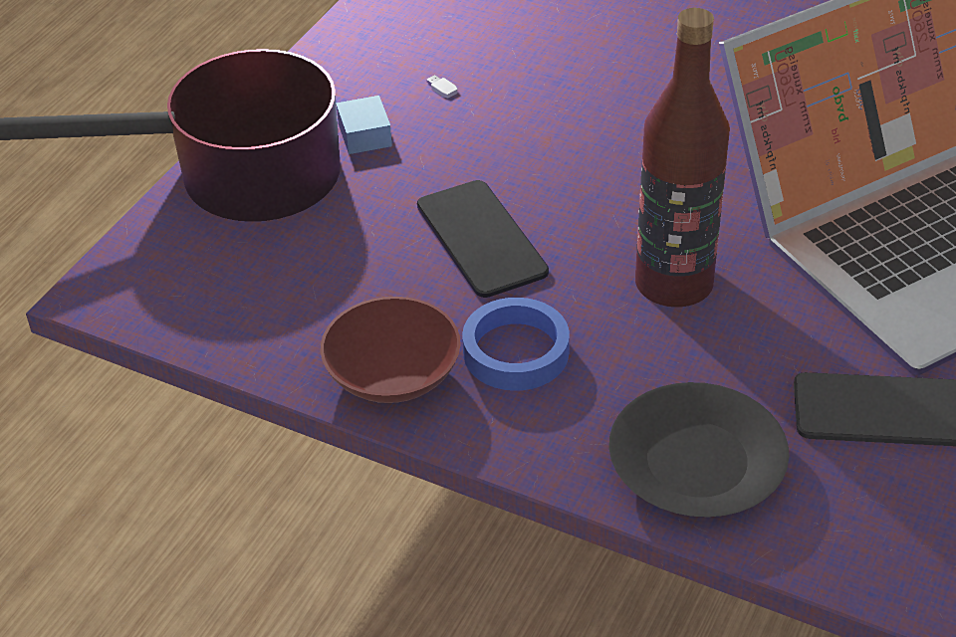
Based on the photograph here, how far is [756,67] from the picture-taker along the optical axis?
1.568 metres

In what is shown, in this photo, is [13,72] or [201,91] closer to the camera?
[201,91]

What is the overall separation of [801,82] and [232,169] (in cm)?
56.5

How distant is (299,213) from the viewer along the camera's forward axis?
1666 millimetres

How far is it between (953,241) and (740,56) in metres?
0.279

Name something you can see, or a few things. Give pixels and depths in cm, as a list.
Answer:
- bowl (390,348): 151.6 cm
- block (363,124): 172.4 cm

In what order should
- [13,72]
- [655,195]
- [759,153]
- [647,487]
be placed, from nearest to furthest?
[647,487] < [655,195] < [759,153] < [13,72]

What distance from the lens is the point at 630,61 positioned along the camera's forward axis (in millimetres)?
1845

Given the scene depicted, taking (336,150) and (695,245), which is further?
(336,150)

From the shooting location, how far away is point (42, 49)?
3.232m

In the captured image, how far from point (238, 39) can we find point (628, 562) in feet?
4.859

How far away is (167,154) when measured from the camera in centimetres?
297.9

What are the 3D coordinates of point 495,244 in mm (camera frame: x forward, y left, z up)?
(1612, -17, 73)

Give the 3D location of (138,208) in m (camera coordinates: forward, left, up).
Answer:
(1.678, 0.349, 0.113)

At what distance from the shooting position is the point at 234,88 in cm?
173.5

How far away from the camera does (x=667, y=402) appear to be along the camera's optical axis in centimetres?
144.6

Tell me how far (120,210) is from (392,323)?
146.6cm

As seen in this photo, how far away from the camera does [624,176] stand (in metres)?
1.697
